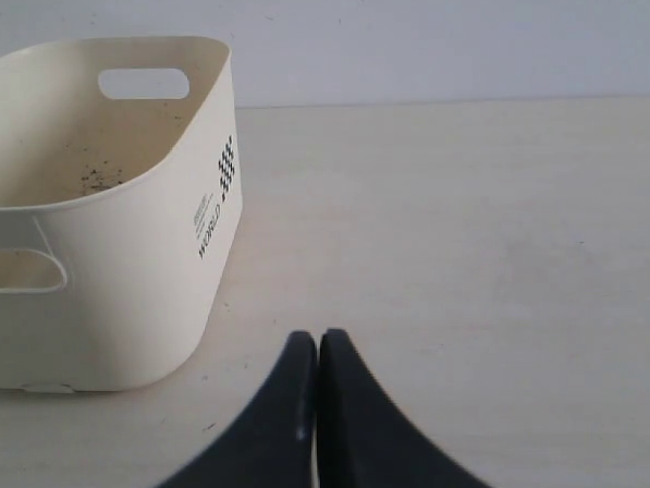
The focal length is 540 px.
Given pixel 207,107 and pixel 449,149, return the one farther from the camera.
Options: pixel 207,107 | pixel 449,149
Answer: pixel 449,149
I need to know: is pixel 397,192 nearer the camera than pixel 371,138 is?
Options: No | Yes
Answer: Yes
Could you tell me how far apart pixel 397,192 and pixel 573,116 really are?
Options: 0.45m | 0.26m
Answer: 0.26m
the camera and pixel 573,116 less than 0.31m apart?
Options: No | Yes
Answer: No
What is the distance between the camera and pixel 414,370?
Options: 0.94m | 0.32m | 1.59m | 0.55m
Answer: 0.32m
